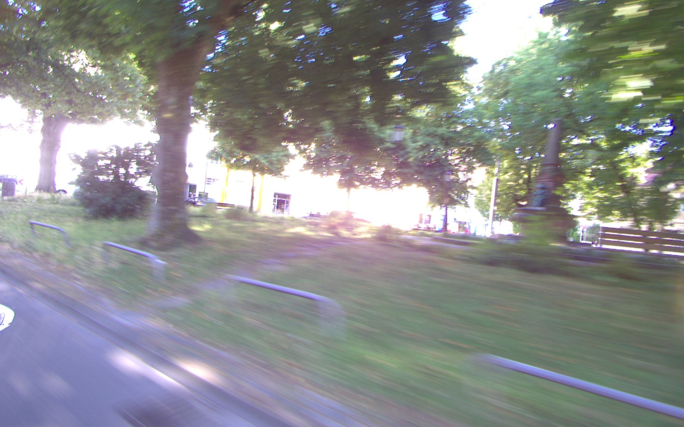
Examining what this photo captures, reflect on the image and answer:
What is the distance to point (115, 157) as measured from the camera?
10265mm

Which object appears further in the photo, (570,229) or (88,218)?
(570,229)

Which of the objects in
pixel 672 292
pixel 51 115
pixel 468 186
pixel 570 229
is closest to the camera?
pixel 672 292

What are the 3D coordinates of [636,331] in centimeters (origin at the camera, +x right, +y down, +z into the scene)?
(345, 123, 414)

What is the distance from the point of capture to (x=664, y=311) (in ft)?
15.3

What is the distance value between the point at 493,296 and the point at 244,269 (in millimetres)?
4065

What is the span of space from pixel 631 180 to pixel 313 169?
722 inches

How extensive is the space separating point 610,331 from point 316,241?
6.06 metres

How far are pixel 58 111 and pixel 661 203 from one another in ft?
98.6

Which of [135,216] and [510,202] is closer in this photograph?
[135,216]

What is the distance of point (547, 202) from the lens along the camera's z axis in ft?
45.3

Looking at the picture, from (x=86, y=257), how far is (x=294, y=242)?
13.4ft

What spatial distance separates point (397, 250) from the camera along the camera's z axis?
8.21 m

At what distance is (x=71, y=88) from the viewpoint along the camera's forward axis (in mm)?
13817

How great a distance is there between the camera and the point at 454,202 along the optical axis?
27.4 meters

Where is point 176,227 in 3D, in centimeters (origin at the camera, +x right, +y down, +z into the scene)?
(-330, 8, 694)

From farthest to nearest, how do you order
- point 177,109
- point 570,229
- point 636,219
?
point 636,219, point 570,229, point 177,109

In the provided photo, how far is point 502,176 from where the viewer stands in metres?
30.6

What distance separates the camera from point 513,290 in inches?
207

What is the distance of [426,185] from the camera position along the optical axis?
24758 millimetres

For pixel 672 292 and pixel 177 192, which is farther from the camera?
pixel 177 192

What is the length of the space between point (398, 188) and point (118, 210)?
56.7 feet

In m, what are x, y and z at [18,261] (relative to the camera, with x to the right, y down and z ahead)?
(-5.54, 0.63, 5.99)
